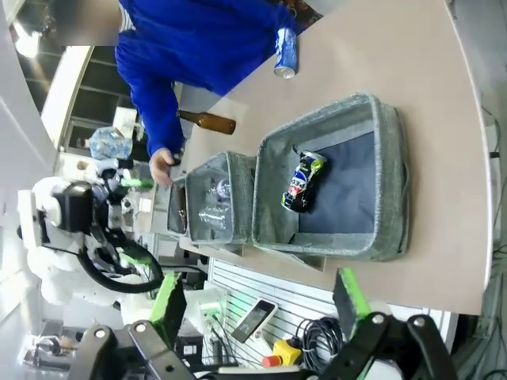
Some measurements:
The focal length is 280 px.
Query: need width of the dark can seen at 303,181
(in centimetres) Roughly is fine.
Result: About 4 centimetres.
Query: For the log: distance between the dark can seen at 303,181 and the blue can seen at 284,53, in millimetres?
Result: About 340 millimetres.
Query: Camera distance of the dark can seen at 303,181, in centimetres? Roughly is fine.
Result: About 50 centimetres.
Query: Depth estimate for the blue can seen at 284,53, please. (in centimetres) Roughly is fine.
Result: About 62 centimetres.
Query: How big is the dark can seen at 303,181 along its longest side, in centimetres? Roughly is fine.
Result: About 11 centimetres.
